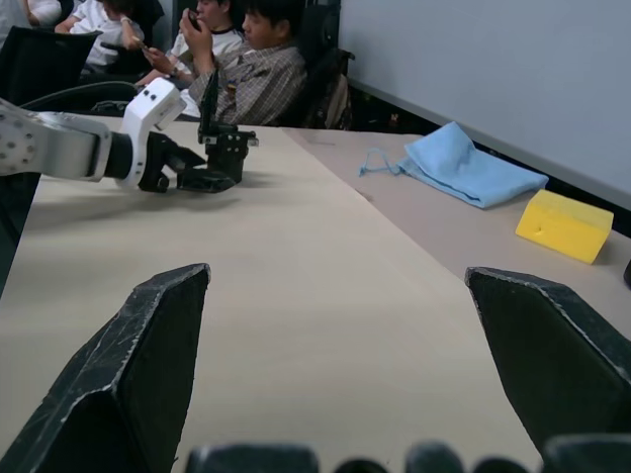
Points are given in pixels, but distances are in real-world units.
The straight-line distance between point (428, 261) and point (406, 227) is 8.1 centimeters.
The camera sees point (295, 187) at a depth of 53.9 centimeters.
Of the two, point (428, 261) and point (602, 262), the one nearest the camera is point (428, 261).
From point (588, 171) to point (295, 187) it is 60.8 centimeters.
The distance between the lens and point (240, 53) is 131.7 centimeters.
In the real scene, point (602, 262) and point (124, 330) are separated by 59.6 centimeters, point to point.
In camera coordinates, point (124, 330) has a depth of 6.6 centimeters.
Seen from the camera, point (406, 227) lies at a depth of 49.3 centimeters.
